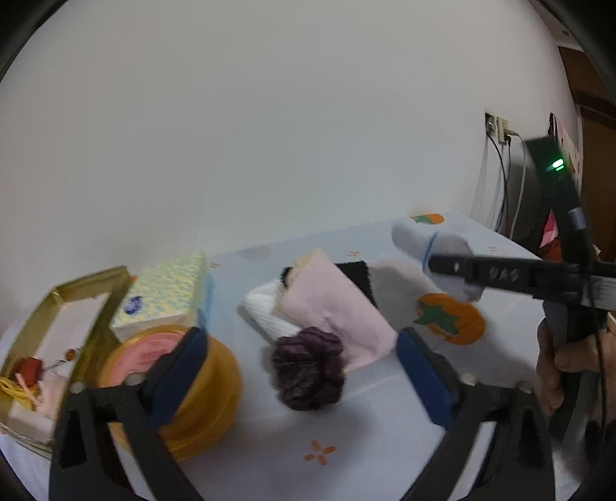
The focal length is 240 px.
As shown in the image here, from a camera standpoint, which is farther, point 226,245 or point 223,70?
point 226,245

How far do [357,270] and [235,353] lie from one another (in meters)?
0.142

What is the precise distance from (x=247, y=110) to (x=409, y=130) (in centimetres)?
31.4

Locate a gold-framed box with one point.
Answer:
(58, 308)

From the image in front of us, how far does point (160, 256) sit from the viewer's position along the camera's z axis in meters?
0.365

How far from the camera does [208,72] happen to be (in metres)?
0.247

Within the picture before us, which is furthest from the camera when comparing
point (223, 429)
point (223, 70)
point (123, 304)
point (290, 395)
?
point (223, 70)

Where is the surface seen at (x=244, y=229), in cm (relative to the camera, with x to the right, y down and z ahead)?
(-9.3, -5.8, 39.1)

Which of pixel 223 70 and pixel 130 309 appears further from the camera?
pixel 223 70

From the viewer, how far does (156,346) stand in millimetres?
146

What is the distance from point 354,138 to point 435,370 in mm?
394

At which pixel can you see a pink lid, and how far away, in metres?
[142,354], 0.139 metres

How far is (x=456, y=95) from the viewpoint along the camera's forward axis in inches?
14.23

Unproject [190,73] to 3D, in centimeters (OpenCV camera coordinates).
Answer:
(-16.4, -28.5, 23.9)

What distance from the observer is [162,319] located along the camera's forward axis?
0.591 ft

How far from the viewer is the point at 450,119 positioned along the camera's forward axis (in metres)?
0.390

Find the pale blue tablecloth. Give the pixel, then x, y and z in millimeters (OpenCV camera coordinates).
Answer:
(347, 432), at (33, 117, 131)

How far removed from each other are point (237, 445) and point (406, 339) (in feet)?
0.439

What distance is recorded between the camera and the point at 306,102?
31.4 centimetres

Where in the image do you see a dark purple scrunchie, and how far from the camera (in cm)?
[308, 366], 15.3 cm

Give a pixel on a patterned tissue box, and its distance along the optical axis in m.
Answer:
(166, 293), 0.208 m

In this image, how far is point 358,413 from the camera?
143 millimetres
